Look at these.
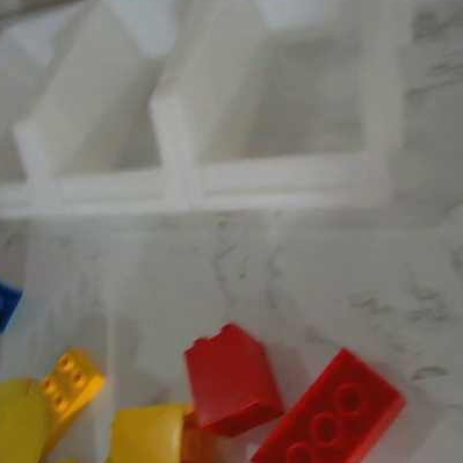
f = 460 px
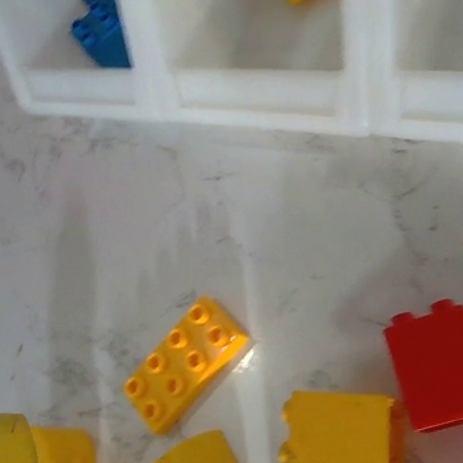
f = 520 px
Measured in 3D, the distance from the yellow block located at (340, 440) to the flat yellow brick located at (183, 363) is 9.4 centimetres.
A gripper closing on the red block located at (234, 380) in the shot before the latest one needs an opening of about 4.1 centimetres.
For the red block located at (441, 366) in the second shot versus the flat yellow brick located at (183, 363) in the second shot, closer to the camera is the red block.
